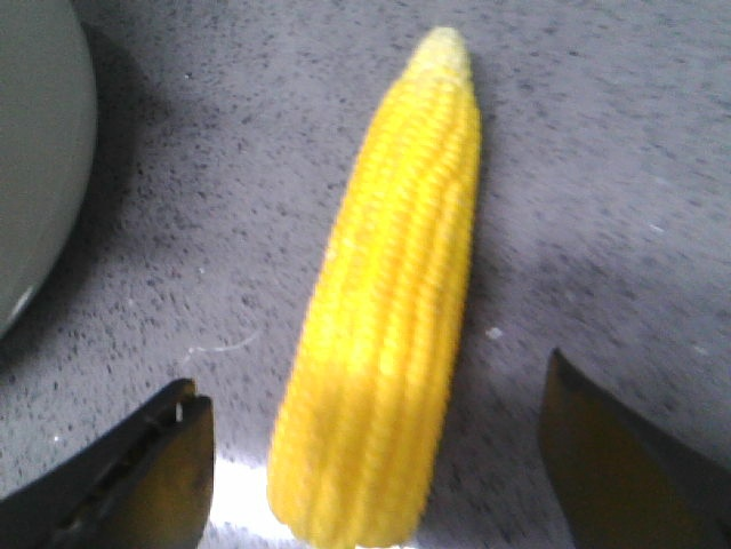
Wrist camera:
Measure the sideways offset of the corn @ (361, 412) from the jaws. Answer in centimetres. -> left by 0.3 cm
The corn — depth (centimetres)? -> approx. 16.9 cm
